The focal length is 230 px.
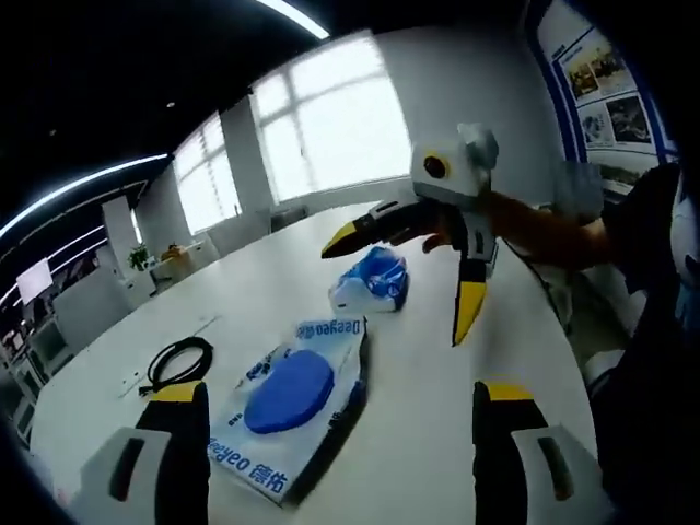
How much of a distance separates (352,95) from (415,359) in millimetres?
2469

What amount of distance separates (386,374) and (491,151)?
23.3 centimetres

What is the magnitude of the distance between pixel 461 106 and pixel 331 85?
1.31 metres

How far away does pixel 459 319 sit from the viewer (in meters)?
0.15

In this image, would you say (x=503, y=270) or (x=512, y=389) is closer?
(x=512, y=389)

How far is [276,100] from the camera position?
6.826ft

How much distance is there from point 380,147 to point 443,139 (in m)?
2.14

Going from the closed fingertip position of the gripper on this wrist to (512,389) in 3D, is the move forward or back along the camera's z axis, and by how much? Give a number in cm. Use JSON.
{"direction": "back", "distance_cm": 5.2}

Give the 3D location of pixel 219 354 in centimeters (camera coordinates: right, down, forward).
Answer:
(-18.6, 11.3, 29.4)

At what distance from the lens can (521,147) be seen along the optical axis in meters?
1.33

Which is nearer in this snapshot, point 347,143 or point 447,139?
point 447,139

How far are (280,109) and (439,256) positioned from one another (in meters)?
2.74

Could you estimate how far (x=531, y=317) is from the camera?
0.21 meters

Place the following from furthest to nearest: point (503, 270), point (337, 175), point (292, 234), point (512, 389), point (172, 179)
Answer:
1. point (172, 179)
2. point (337, 175)
3. point (292, 234)
4. point (503, 270)
5. point (512, 389)

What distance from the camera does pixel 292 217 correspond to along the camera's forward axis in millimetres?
2350

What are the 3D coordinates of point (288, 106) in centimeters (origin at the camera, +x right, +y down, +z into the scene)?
(-65.5, -198.5, 207.6)

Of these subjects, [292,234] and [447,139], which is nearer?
[447,139]

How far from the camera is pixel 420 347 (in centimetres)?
23.4

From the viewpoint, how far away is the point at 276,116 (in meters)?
2.19

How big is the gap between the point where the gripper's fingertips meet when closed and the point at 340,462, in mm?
88

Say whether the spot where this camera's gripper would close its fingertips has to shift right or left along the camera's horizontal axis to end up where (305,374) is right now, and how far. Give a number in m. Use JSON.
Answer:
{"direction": "left", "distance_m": 0.036}

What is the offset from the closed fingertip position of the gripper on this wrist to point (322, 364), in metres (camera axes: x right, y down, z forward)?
(-0.020, 0.035, 0.094)

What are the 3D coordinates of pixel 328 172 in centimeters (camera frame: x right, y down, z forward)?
(-17.4, -113.3, 228.8)

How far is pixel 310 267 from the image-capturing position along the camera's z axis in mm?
568

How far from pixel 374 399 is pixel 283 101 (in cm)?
296.7

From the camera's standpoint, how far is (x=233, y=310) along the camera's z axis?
430 millimetres

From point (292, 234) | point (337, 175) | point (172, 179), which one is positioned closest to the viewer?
point (292, 234)
